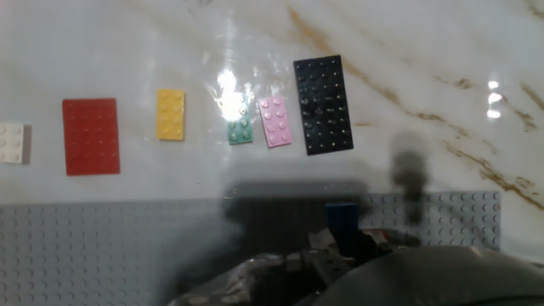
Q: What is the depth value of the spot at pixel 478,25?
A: 26.8 cm
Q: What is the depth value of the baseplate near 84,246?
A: 24.4 cm
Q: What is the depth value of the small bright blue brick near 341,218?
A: 19.6 cm
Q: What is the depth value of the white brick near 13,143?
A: 23.4 cm
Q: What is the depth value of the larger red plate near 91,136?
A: 24.3 cm
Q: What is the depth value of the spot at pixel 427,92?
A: 26.6 cm
